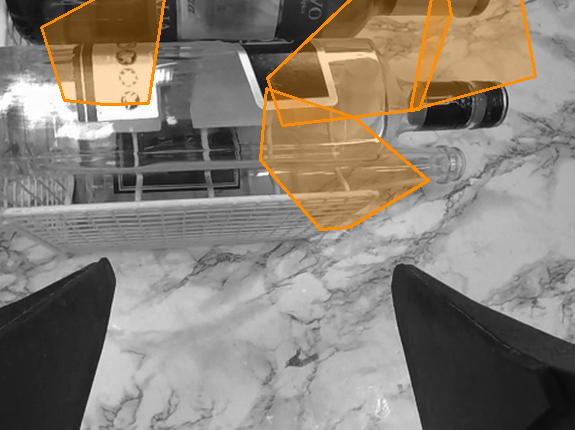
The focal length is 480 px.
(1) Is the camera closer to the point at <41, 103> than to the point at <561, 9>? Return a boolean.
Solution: True
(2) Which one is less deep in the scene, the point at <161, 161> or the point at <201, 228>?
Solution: The point at <161, 161>.
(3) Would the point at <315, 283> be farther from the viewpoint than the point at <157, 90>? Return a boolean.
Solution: True
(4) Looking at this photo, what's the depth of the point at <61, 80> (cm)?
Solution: 21.5 cm.
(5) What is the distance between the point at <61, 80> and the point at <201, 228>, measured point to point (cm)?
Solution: 12.4 cm.
